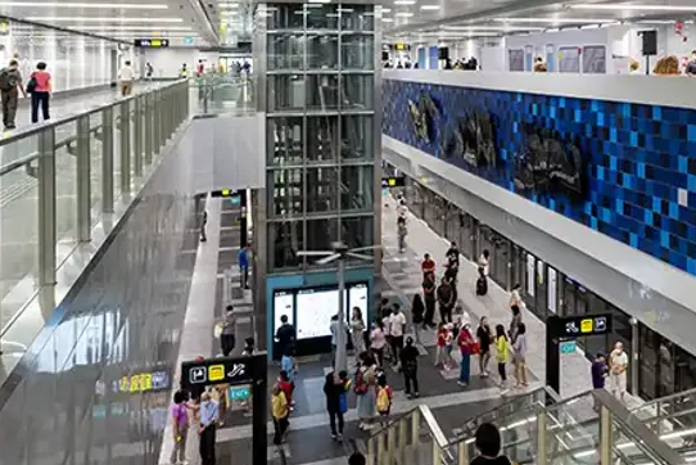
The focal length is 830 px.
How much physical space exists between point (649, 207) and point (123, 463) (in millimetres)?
8622

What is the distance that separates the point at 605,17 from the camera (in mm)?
24741

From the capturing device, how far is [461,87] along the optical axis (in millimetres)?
23543

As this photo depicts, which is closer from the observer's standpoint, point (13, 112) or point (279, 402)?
point (13, 112)

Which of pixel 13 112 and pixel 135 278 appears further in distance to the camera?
pixel 13 112

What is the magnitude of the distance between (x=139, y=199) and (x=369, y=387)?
23.8 feet

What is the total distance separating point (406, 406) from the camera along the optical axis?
631 inches

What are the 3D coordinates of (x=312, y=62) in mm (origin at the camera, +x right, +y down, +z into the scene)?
(-813, -4182, 20436)

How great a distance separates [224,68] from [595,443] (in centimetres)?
5567

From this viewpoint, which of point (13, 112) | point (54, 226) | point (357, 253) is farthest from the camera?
point (357, 253)

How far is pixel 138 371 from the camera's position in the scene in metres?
11.3

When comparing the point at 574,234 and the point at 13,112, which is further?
the point at 574,234

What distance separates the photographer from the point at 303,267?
19752 mm

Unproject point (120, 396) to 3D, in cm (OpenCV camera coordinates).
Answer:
(-234, 169, 938)

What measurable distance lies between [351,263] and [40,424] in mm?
15159

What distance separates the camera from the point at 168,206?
52.2 ft

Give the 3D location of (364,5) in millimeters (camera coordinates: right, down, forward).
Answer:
(429, -5625, 20411)

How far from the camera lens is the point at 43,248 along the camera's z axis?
18.0ft

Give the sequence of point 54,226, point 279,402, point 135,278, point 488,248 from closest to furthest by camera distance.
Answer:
1. point 54,226
2. point 135,278
3. point 279,402
4. point 488,248

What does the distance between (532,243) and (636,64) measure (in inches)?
195

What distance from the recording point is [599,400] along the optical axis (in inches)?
253

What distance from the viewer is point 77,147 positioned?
6.83m

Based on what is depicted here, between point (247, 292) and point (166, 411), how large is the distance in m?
8.69
